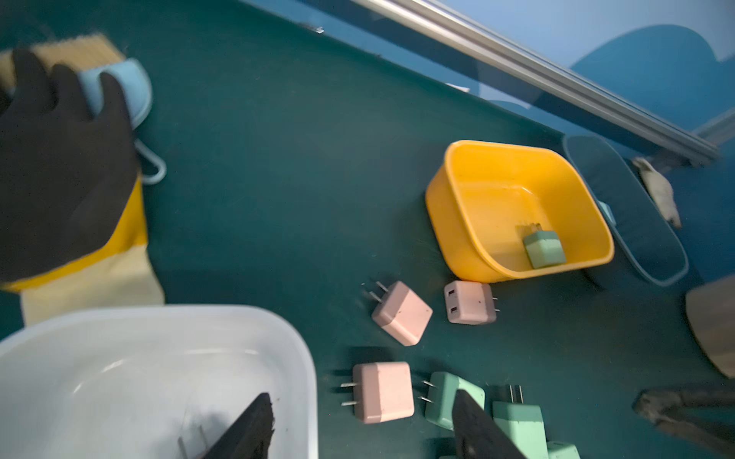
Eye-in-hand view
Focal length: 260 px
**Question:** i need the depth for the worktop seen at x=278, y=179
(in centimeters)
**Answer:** 26.7 cm

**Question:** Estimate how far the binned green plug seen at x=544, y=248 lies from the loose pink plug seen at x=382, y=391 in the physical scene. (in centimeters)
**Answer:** 27.2 cm

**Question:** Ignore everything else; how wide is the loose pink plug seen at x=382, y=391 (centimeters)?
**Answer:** 4.8 cm

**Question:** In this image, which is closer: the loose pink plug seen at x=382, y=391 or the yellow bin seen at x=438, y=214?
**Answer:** the loose pink plug

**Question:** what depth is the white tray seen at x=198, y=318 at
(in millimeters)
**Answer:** 154 mm

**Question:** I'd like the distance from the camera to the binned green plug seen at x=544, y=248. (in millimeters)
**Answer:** 329 mm

